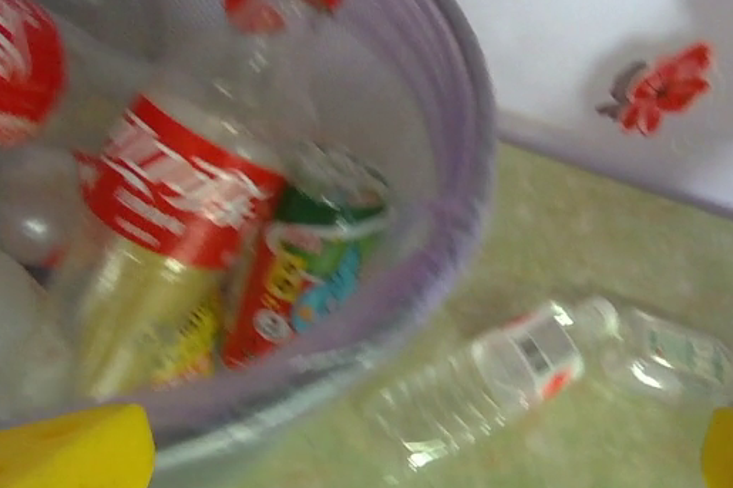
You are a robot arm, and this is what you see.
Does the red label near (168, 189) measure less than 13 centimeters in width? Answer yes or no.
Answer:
Yes
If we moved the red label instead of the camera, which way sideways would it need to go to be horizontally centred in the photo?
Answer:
Right
